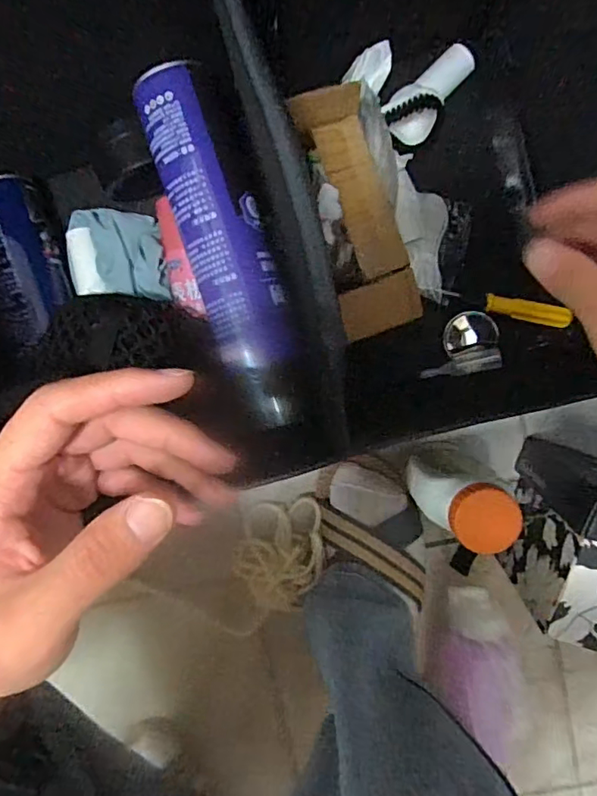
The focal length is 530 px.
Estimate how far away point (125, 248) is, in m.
0.474
